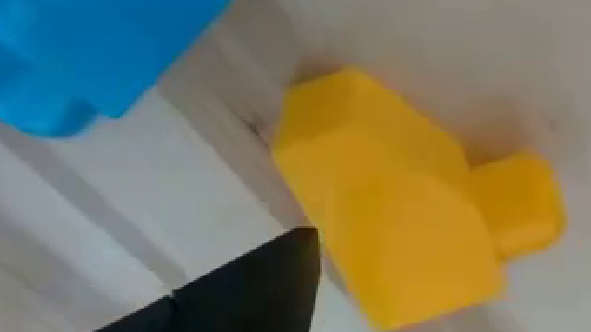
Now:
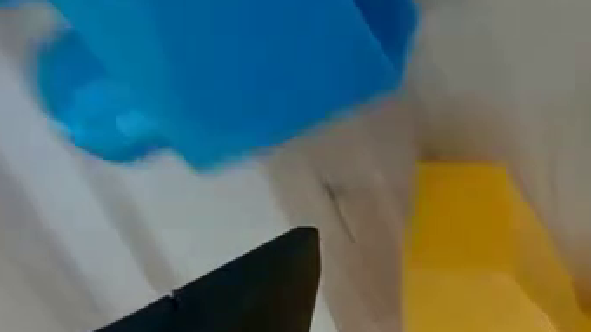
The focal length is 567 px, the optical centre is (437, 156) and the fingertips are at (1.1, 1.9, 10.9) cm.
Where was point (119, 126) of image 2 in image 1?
[48, 107]
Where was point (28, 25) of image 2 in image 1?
out of view
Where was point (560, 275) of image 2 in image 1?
[447, 144]
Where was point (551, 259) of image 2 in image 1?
[434, 134]
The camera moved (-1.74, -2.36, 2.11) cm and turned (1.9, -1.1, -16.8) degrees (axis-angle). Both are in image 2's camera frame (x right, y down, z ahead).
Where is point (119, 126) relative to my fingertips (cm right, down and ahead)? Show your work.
Match in image 1: (48, 107)
Lens distortion: small
Corrected for the turn = (48, 107) rotated by (-1.9, 1.1, 16.8) degrees = (93, 19)
Parallax in y = 19 − 126 = -107 px
Pixels from centre = 19 − 156 = -137 px
Depth = (focal length × move down − pixels from centre × move ahead) / parallax = (567 × (-2.36) − (-137) × 2.11) / (-107) = (-1338.12 − (-289.07)) / (-107) = -1049.05 / (-107) = 9.8 cm
Right of the camera = (x − centre x) × depth / focal length = (119 − 437) × 9.8 / 567 = -5.5 cm
Down from the camera = (y − centre y) × depth / focal length = (126 − 156) × 9.8 / 567 = -0.5 cm
From the fingertips = (right, down, depth) − fingertips = (-5.5, -0.5, 9.8) − (1.1, 1.9, 10.9) = (-6.6, -2.4, -1.1) cm
Between the fingers? no
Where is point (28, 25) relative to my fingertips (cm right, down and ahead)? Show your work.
Match in image 1: out of view, so can't triangulate
Depth ≈ 11.3 cm
Right of the camera ≈ -8.3 cm
Down from the camera ≈ -2.7 cm
From the fingertips = (right, down, depth) − fingertips = (-8.3, -2.7, 11.3) − (1.1, 1.9, 10.9) = (-9.4, -4.6, 0.4) cm
Between the fingers? no
